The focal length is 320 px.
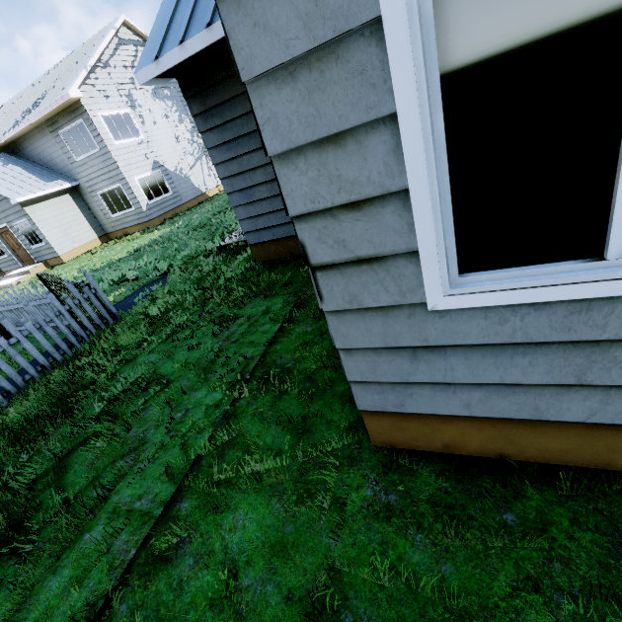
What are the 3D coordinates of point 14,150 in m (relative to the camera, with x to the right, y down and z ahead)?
(-16.18, -8.76, 17.13)

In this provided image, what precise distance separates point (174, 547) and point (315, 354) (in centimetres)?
192

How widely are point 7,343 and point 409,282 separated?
618cm

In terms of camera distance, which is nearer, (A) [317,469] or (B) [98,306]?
(A) [317,469]

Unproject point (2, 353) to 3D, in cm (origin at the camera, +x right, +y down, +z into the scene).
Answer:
(-699, 97, 713)

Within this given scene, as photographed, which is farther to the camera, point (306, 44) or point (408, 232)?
point (408, 232)

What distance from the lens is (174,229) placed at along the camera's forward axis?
13.9 m

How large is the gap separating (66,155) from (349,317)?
69.0ft

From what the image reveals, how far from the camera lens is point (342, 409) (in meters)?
2.62

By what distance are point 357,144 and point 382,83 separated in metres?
0.19

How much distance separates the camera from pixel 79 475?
295cm

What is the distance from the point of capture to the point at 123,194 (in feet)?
54.3

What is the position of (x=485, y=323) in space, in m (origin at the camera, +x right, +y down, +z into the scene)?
(0.76, 0.05, 1.38)

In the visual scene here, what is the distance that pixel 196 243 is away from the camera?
932 centimetres

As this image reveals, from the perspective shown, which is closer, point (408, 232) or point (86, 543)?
point (408, 232)

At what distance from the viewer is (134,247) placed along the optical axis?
13.5m

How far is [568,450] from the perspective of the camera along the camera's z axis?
5.46 feet

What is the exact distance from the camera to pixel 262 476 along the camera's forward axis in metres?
2.32

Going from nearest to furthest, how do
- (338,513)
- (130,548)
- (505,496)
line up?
1. (505,496)
2. (338,513)
3. (130,548)

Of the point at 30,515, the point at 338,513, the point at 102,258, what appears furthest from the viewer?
the point at 102,258

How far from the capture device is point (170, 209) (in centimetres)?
1828

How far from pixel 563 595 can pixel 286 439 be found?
5.60 feet

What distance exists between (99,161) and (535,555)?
20.4m
